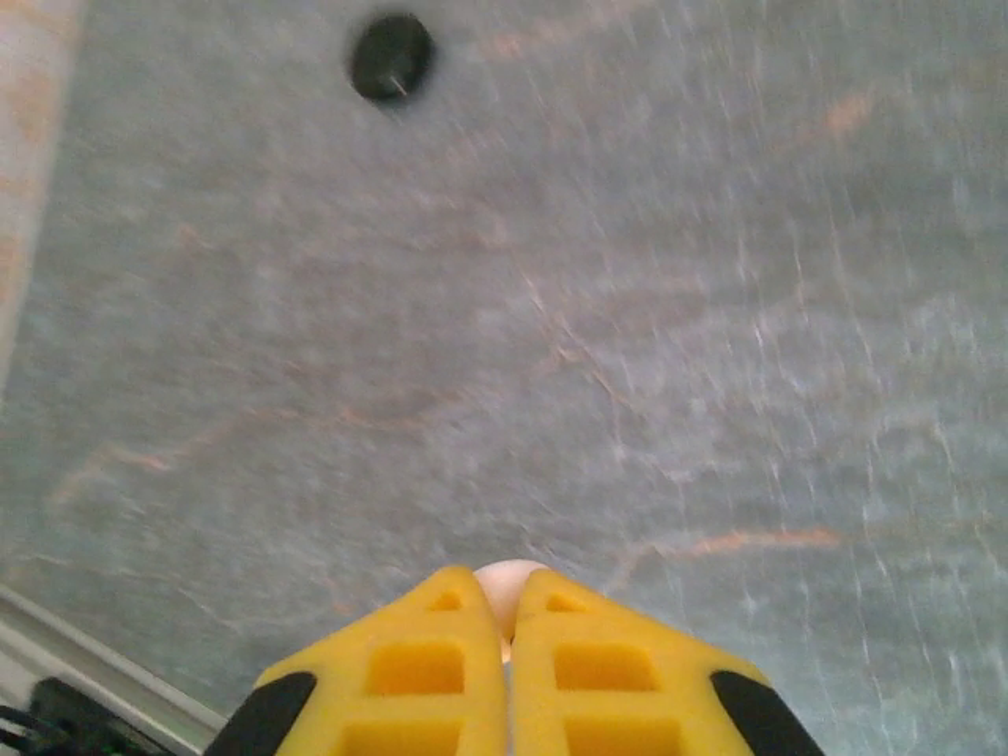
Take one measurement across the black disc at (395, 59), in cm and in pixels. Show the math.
True size ~ 4.6 cm
Opposite edges: (355, 39), (428, 76)
Size in pixels = sqrt((428 - 355)**2 + (76 - 39)**2) = 82 px
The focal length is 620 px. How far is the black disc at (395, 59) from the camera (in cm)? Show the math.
Depth = focal length * true size / size in pixels = 620 * 4.6 / 82 = 34.8 cm
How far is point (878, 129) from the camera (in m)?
0.24
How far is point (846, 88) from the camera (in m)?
0.25
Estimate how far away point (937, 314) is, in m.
0.23
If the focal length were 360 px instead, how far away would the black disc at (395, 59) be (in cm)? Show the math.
Depth = focal length * true size / size in pixels = 360 * 4.6 / 82 = 20.2 cm
